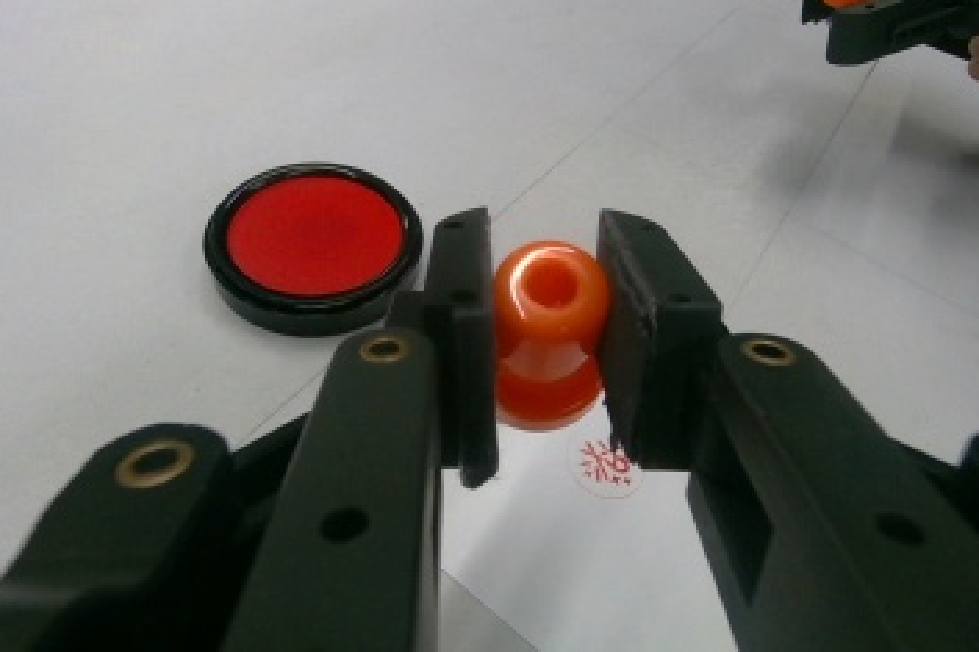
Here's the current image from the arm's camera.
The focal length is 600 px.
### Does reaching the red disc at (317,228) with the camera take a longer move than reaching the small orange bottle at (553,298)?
yes

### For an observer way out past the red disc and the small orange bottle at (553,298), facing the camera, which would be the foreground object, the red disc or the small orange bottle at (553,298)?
the red disc

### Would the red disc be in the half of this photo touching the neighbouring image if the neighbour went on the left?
yes

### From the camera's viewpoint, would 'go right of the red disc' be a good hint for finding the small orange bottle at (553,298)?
yes

